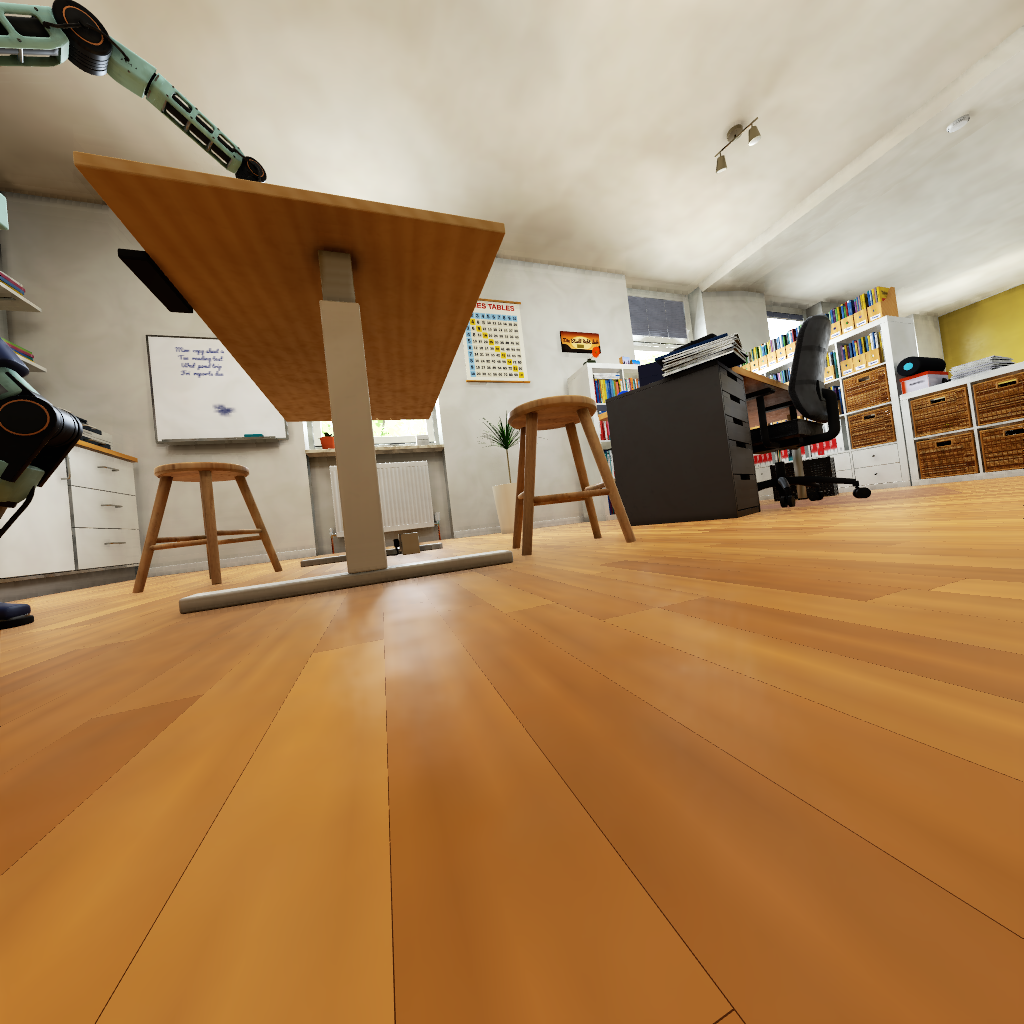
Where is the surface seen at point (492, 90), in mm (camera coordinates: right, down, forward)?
(-118, -2550, 2254)

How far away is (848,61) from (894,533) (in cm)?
357.9

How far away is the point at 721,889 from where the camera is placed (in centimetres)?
9.7

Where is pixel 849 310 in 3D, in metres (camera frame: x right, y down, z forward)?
(3.159, -1.886, 3.487)

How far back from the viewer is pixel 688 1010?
2.95 inches

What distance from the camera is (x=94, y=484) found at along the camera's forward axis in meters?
2.21

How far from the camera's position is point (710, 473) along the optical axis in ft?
5.52

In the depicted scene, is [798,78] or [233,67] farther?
[798,78]

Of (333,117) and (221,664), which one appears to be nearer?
(221,664)

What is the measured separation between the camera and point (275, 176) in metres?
2.62

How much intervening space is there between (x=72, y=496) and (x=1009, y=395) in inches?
237.42

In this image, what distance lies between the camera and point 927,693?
0.567 feet

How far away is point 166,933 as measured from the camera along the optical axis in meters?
0.10

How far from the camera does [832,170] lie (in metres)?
3.11

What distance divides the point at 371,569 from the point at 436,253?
734mm

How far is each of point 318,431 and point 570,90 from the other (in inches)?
115.64

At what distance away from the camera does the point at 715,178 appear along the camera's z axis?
3.06 meters

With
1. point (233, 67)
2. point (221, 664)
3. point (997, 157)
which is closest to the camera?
point (221, 664)

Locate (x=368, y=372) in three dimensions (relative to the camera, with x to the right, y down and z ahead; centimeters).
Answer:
(-55.5, -53.9, 144.0)

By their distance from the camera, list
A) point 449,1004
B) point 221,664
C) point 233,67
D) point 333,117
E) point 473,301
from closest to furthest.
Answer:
point 449,1004, point 221,664, point 473,301, point 233,67, point 333,117

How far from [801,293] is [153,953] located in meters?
7.06

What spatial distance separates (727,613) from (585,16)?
3169 millimetres

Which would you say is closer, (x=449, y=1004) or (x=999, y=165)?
(x=449, y=1004)
